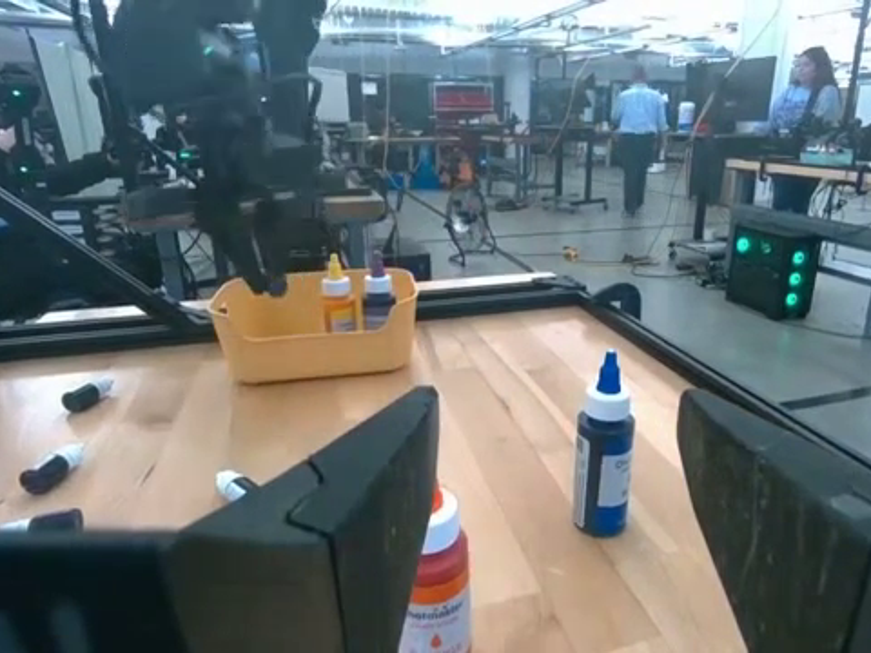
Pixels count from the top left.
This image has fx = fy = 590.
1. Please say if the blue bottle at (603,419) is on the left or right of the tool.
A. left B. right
B. right
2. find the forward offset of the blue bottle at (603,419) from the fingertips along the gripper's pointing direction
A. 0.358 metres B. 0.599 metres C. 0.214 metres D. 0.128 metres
C. 0.214 metres
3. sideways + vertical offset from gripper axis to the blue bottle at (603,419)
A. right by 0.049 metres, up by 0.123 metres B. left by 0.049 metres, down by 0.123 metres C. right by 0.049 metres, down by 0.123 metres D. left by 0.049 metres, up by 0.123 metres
C. right by 0.049 metres, down by 0.123 metres
